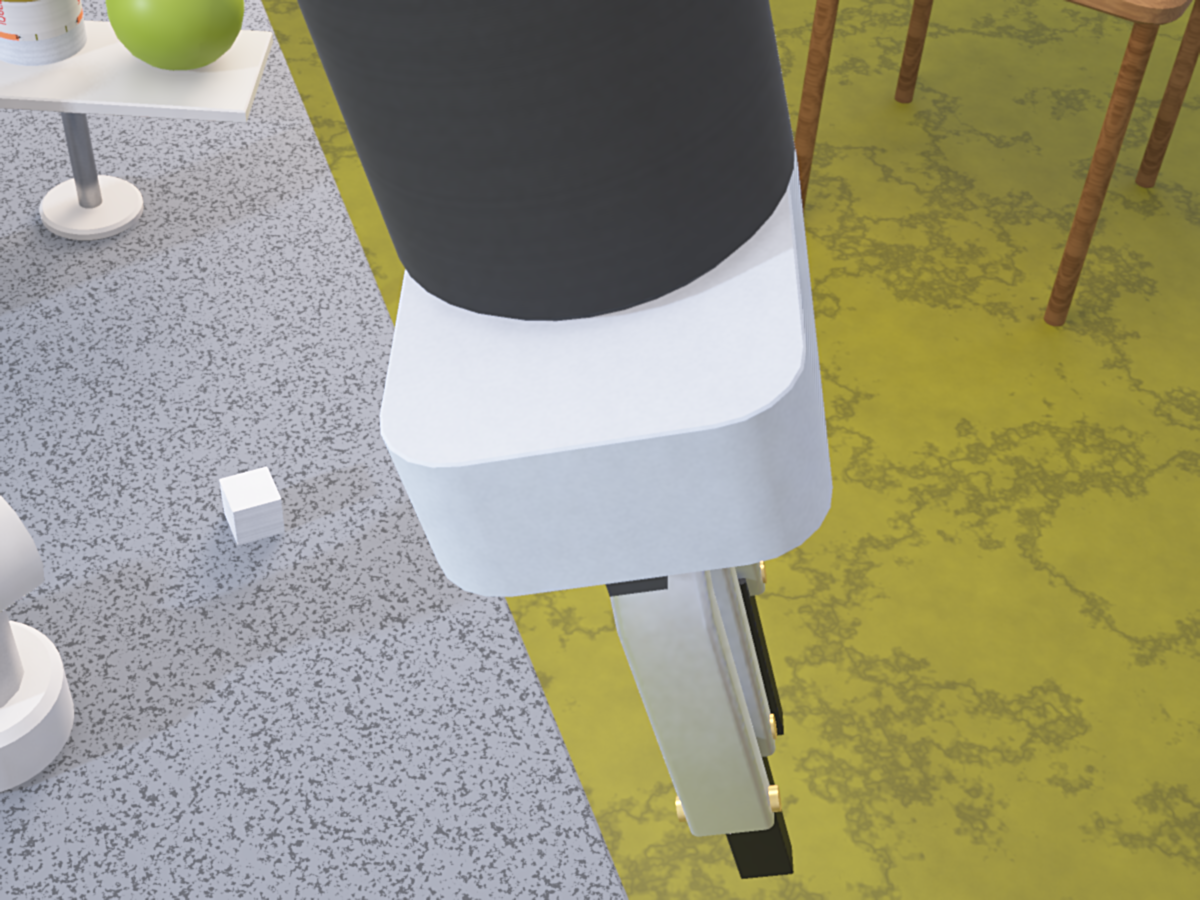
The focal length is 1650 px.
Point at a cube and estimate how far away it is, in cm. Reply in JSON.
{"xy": [252, 506], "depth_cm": 76.6}
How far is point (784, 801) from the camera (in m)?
1.573
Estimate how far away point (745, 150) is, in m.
0.210
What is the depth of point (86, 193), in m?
0.943
